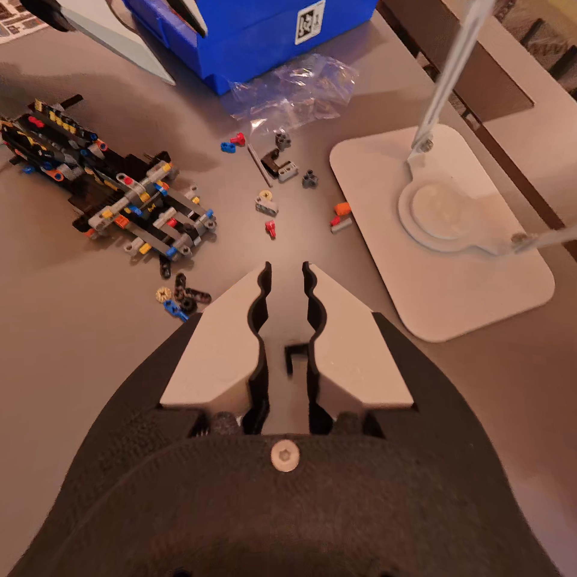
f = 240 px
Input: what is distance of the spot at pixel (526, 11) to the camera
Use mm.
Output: 1783 mm
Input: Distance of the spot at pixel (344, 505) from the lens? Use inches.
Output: 1.7 in
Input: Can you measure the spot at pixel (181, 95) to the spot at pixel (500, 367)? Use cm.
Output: 42.5 cm
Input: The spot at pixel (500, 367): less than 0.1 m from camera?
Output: no
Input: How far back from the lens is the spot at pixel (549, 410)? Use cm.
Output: 20.4 cm
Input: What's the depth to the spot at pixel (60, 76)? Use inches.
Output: 10.5 in
